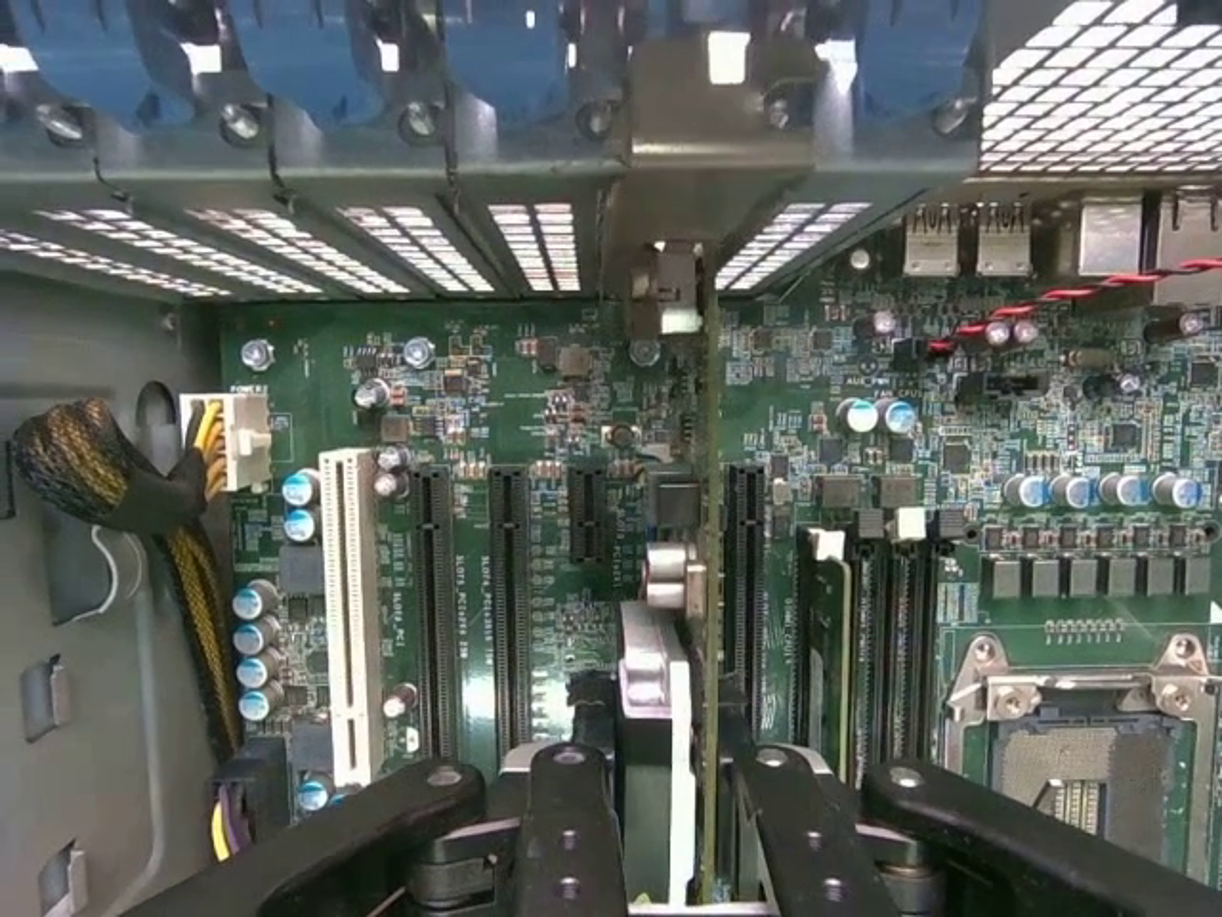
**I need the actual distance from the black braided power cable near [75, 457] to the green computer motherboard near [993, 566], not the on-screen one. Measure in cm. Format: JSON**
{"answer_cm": 21.0}

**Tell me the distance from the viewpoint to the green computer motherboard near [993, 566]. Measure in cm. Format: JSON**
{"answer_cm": 20.0}

